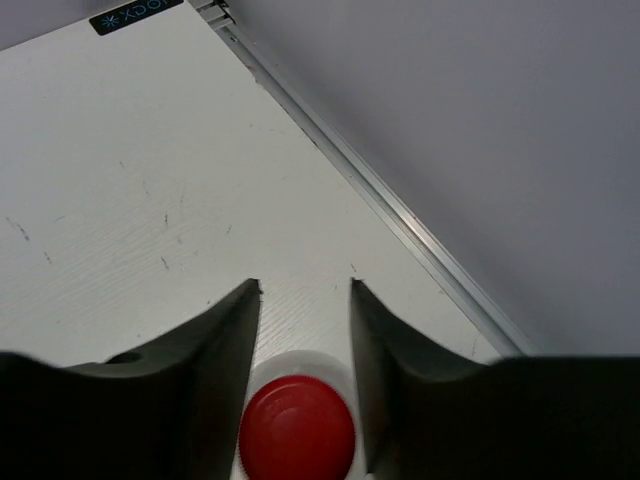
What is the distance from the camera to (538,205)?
28.2cm

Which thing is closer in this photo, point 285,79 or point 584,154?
point 584,154

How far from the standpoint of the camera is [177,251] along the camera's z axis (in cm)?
35.5

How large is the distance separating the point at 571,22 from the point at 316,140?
0.850 ft

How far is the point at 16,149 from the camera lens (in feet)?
1.267

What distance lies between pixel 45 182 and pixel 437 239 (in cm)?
38.6

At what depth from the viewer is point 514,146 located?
272 millimetres

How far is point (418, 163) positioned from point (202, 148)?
0.216 metres

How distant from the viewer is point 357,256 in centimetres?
36.2

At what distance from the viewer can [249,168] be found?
0.393 metres

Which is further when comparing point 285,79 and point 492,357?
point 285,79

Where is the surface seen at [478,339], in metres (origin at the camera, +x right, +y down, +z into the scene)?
(0.137, 0.081, 0.339)

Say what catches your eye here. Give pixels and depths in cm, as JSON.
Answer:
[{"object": "red-capped bottle", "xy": [297, 428], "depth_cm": 9.2}]

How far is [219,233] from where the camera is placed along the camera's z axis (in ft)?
1.192

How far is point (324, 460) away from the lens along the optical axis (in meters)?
0.090

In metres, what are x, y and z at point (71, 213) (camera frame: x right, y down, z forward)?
(-0.233, -0.031, 0.363)

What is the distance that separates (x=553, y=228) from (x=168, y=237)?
31.9 cm

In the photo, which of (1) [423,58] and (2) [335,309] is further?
(2) [335,309]
